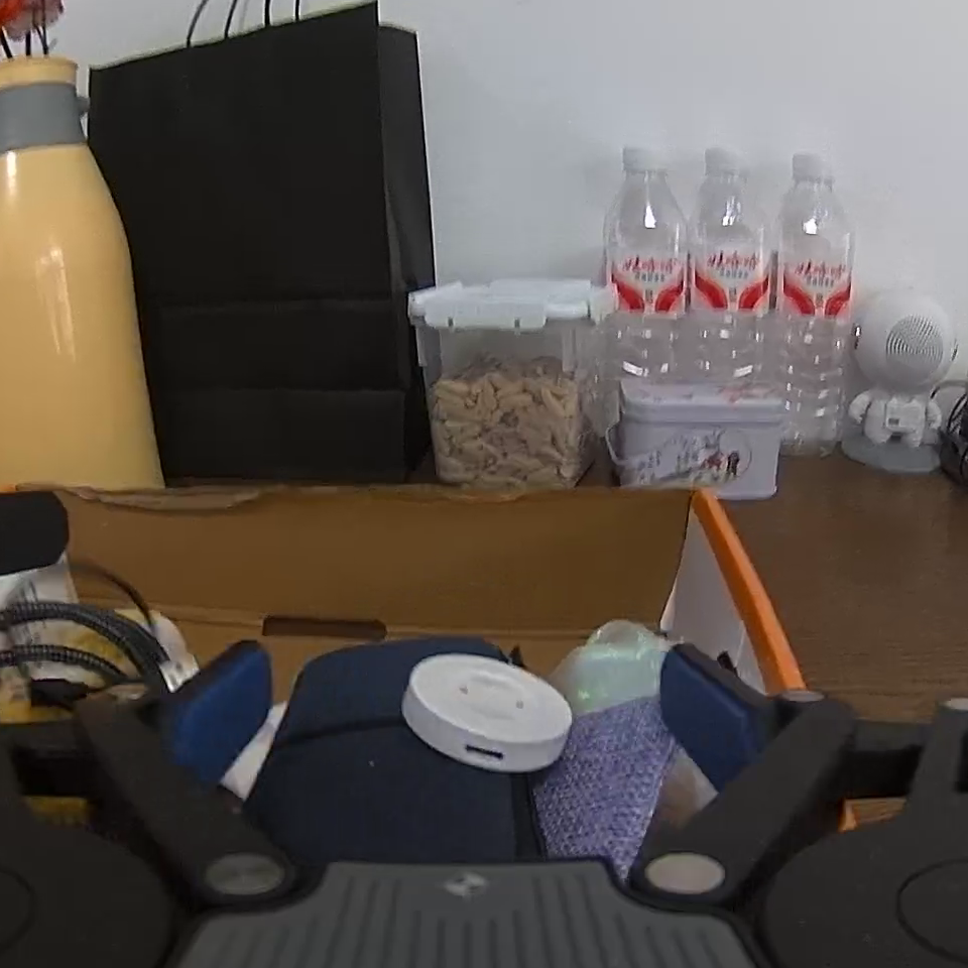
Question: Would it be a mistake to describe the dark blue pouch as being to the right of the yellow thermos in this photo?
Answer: No.

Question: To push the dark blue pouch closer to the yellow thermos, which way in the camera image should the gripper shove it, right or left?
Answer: Left.

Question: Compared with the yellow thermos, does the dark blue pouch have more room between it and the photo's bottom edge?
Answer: No.

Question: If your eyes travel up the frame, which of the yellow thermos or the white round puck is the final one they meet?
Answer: The yellow thermos.

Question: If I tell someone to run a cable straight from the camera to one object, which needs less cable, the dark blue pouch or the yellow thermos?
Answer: The dark blue pouch.

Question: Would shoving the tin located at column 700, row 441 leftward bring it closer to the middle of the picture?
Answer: Yes.

